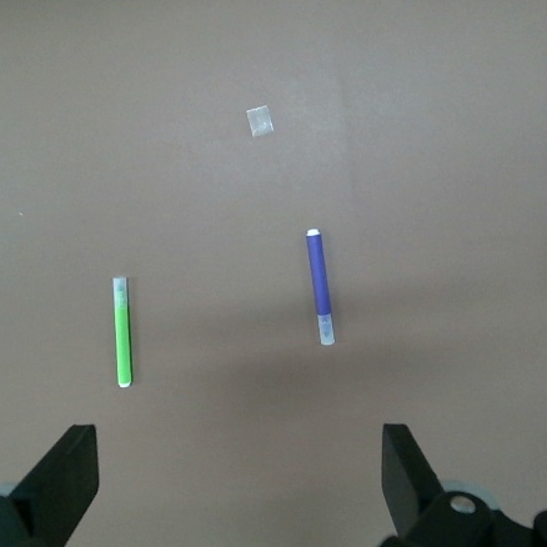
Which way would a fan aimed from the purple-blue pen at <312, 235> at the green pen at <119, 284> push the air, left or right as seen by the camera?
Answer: left
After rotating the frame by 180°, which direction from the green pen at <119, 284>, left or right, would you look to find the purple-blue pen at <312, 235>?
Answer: left
